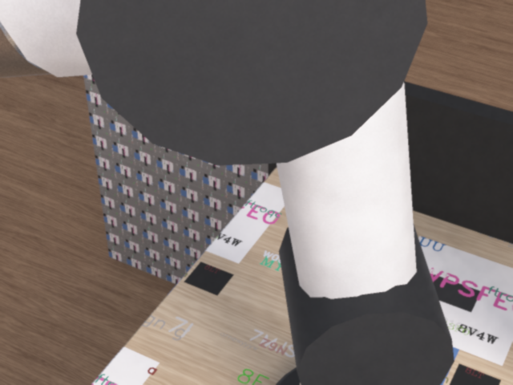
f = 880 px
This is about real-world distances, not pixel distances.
**Determine the distance from point (193, 160) to point (305, 270).**
113.3cm

**How far into the scene is point (305, 270), counting from the camera?**
50.4cm

**What distance is point (193, 160) from the camera at?**
162.3cm

**Please tell me the depth of point (326, 375) as seen from the camera.**
51.7cm

**How far does the camera sit from point (485, 368)?**
71.1cm

**camera to point (215, 34) distance pls**
23.3cm

